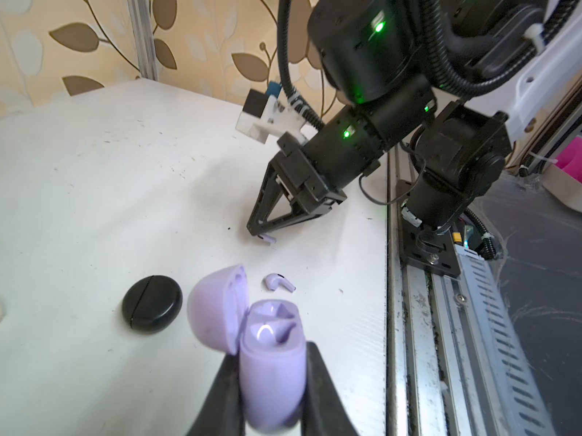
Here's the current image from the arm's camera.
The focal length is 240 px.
**Question:** Looking at the picture, what's the actual width of the lid located at (219, 298) (centimeters)? Number only.
**Answer:** 2.0

**Question:** what is distance of the lavender charging case to the camera
[centimeters] Number only.
**Answer:** 7.6

**Question:** What is the distance between the camera and the lid located at (219, 298) (centimeters)? Number only.
**Answer:** 7.7

